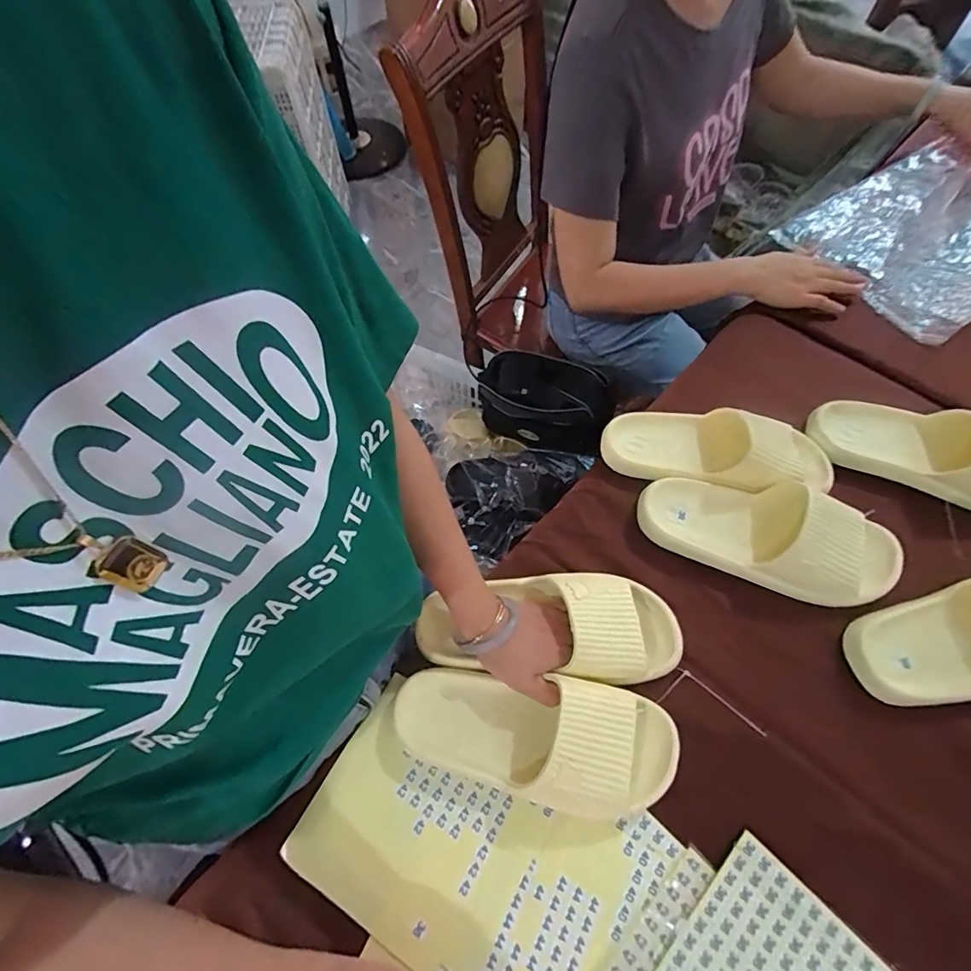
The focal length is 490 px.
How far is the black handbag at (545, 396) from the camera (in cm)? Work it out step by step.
Edges: (478, 388), (613, 415)
Physical size across the view ≈ 28.5 cm
Size in the image = √((613 − 478)² + (415 − 388)²) = 138 px
Depth = focal length × physical size ÷ size in the image = 490 × 28.5 ÷ 138 = 101.2 cm
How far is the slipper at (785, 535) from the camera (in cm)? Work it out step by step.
Edges: (648, 485), (898, 580)
Physical size across the view ≈ 27.7 cm
Size in the image = √((898 − 648)² + (580 − 485)²) = 267 px
Depth = focal length × physical size ÷ size in the image = 490 × 27.7 ÷ 267 = 50.8 cm
